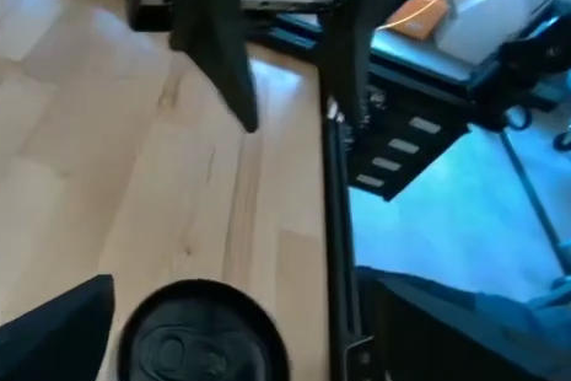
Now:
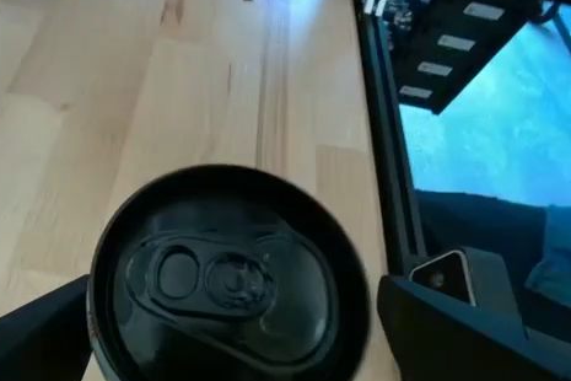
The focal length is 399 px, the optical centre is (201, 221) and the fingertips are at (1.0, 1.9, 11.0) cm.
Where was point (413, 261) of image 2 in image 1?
[349, 338]
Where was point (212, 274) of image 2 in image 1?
[192, 356]
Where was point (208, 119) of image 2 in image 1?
[189, 198]
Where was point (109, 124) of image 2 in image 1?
[104, 194]
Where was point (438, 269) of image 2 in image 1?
[366, 349]
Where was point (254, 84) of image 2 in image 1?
[231, 168]
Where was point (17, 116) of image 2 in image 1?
[23, 179]
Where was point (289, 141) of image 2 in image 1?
[255, 223]
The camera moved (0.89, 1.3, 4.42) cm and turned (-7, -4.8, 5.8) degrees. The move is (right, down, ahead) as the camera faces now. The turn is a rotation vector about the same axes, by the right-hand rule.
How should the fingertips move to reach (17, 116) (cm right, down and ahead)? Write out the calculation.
Match in image 1: (23, 179)
Lens distortion: small
With the camera's turn undone = (23, 179) rotated by (7, 4.8, -5.8) degrees = (53, 148)
Shift in x = 53 - 17 = 36 px
Pixels from centre = 53 - 201 = -148 px
Depth = (focal length * move right - pixels from centre * move ahead) / shift = (399 * 0.89 - (-148) * 4.42) / 36 = (355.11 - (-654.16)) / 36 = 1009.27 / 36 = 28.0 cm
Right of the camera = (x - centre x) * depth / focal length = (17 - 201) * 28.0 / 399 = -12.9 cm
Down from the camera = (y - centre y) * depth / focal length = (116 - 221) * 28.0 / 399 = -7.4 cm
From the fingertips = (right, down, depth) - fingertips = (-12.9, -7.4, 28.0) - (1.0, 1.9, 11.0) = (-13.9, -9.3, 17.0) cm
If I closed now, would that point be between the fingertips? no
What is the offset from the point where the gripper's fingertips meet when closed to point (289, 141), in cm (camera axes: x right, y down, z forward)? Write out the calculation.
Match in image 1: (255, 223)
Lens distortion: small
With the camera's turn undone = (255, 223) rotated by (7, 4.8, -5.8) degrees = (287, 166)
Shift in y = 166 - 141 = 25 px
Pixels from centre = 166 - 221 = -55 px
Depth = (focal length * move down - pixels from centre * move ahead) / shift = (399 * 1.3 - (-55) * 4.42) / 25 = (518.7 - (-243.1)) / 25 = 761.8 / 25 = 30.5 cm
Right of the camera = (x - centre x) * depth / focal length = (289 - 201) * 30.5 / 399 = 6.7 cm
Down from the camera = (y - centre y) * depth / focal length = (141 - 221) * 30.5 / 399 = -6.1 cm
From the fingertips = (right, down, depth) - fingertips = (6.7, -6.1, 30.5) - (1.0, 1.9, 11.0) = (5.7, -8.0, 19.5) cm
If I closed now, would that point be between the fingertips? no
